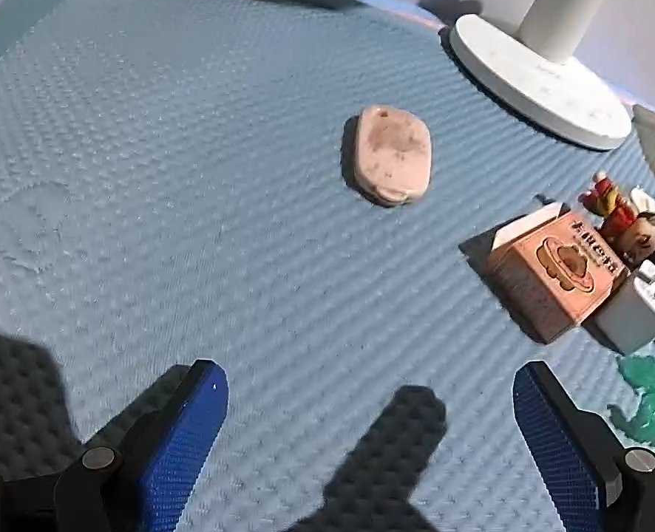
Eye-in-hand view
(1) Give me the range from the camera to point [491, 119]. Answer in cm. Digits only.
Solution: 24.2
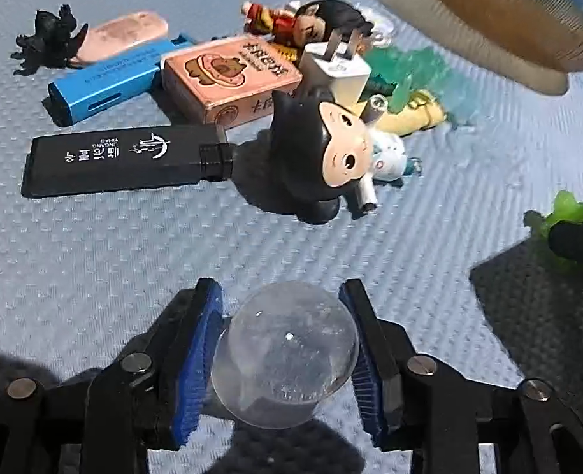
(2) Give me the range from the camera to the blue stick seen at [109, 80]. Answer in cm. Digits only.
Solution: 16.1
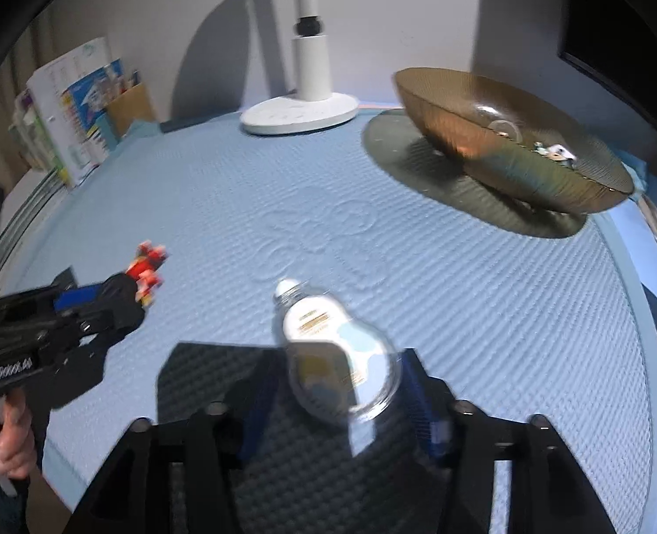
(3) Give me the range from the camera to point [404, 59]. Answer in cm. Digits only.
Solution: 30.3
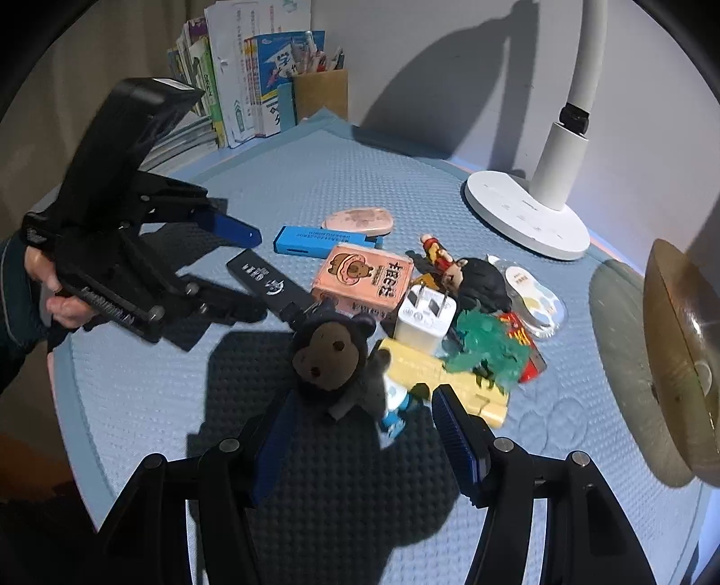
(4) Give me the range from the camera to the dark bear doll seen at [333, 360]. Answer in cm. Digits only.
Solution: 11.9
